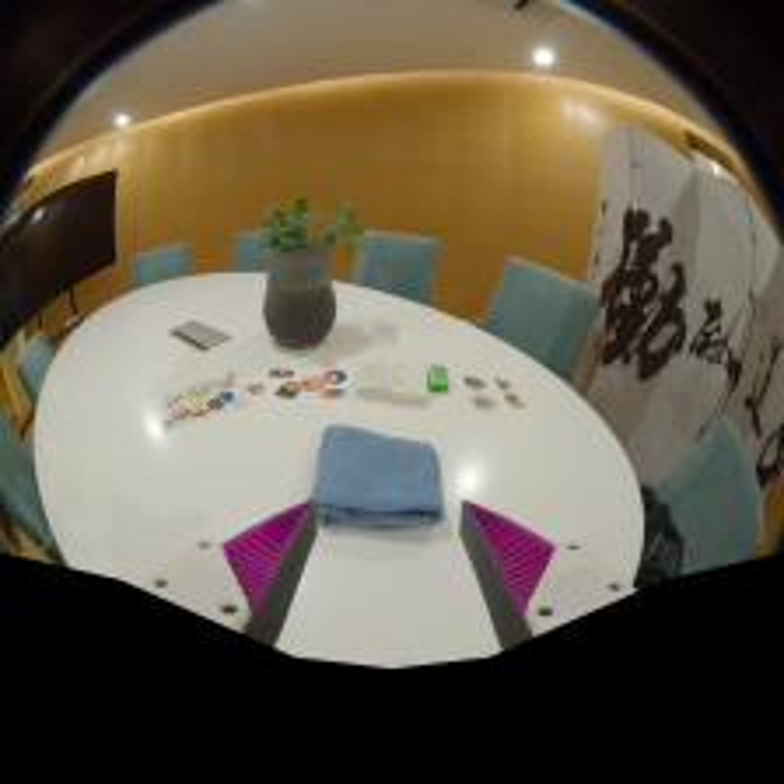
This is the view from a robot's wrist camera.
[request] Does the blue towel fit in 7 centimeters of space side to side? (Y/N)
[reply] N
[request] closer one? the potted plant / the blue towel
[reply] the blue towel
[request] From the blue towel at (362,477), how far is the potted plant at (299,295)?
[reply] 49.5 centimeters
